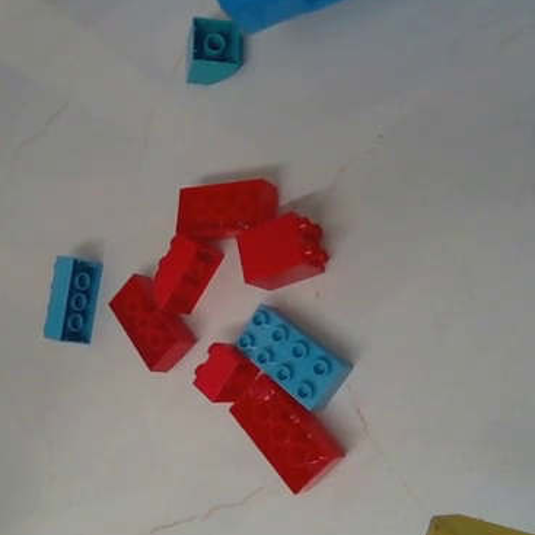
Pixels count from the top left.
In pixel coordinates, is x of the red lego at (162,338) minus x of the blue lego at (286,353) negative or positive? -> Negative.
Would turning the camera left reduce the error in centring the red lego at (162,338)? -> Yes.
